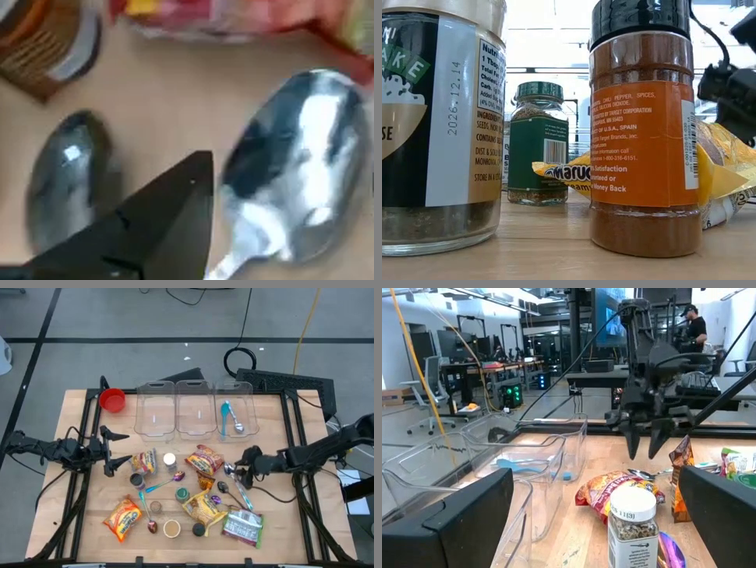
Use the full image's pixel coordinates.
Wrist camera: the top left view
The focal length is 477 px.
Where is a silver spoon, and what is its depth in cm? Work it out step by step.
Position in the image: (298, 165)
Opposite edges: (223, 173), (346, 217)
Apparent size = √((346 - 223)² + (217 - 173)²) = 131 px
True size ≈ 3.9 cm
Distance = focal length × true size / apparent size = 477 × 3.9 / 131 = 14.2 cm
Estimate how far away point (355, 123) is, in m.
0.14
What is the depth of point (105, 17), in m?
0.20
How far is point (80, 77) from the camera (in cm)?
19.2
